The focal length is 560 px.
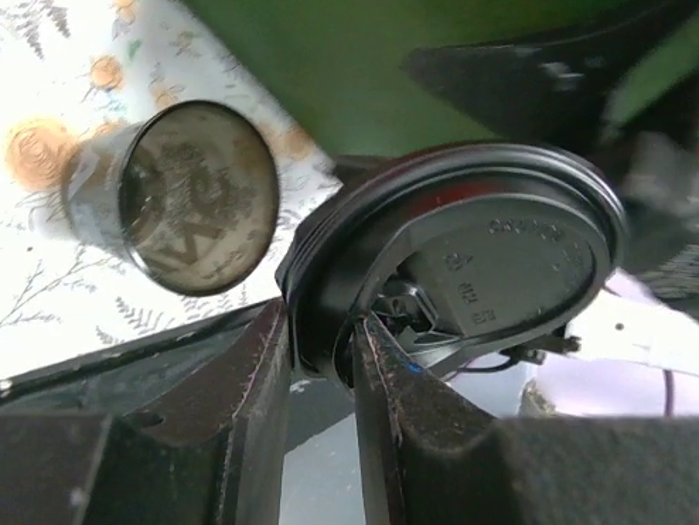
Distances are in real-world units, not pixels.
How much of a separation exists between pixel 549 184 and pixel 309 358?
0.072 metres

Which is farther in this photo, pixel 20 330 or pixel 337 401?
pixel 337 401

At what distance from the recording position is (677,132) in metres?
0.179

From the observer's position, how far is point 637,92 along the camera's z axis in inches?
8.57

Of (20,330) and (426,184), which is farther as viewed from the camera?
(20,330)

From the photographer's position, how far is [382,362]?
0.330 feet

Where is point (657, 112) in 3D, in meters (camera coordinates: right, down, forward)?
(0.112, -0.055, 0.203)

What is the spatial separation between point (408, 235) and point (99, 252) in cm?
23.9

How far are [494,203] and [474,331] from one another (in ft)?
0.171

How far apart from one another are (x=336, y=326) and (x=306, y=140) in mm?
316

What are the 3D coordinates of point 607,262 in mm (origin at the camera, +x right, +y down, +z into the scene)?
(69, 0, 152)

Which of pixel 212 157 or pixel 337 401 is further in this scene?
pixel 337 401

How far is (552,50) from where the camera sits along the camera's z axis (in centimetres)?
22.1

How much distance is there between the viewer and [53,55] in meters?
0.274

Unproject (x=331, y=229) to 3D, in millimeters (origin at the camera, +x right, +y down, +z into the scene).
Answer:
(-4, -7, 121)

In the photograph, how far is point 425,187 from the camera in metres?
0.125

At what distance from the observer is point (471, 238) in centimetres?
13.8

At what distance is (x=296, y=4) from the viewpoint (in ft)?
0.935

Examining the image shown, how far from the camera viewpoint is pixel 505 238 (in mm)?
140

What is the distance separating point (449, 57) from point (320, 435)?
13.58 inches

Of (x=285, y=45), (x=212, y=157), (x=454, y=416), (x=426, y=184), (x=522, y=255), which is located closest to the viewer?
(x=454, y=416)

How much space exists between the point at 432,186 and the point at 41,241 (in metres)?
0.237

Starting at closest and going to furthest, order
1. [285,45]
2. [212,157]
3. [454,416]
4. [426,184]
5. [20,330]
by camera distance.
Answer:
1. [454,416]
2. [426,184]
3. [212,157]
4. [20,330]
5. [285,45]
